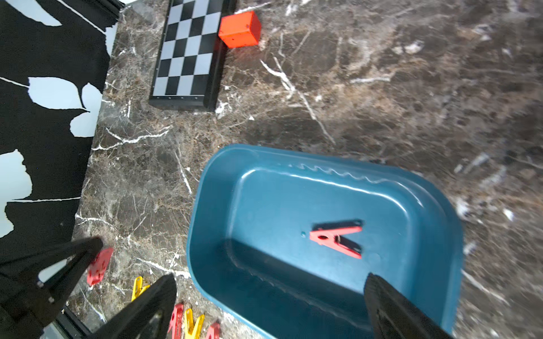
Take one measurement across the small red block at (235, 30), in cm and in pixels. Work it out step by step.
Actual size ~ 6.6 cm
Edges: (218, 32), (261, 27)
Size in the image = sqrt((261 - 218)**2 + (32 - 27)**2) = 43 px
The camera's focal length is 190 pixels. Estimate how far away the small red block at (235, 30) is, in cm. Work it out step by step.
Distance = focal length * actual size / size in the image = 190 * 6.6 / 43 = 29.2 cm
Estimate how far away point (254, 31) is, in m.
0.285
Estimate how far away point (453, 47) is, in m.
0.197
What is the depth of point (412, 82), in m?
0.208
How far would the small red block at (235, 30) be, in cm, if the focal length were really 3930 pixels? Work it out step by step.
Distance = focal length * actual size / size in the image = 3930 * 6.6 / 43 = 603.2 cm
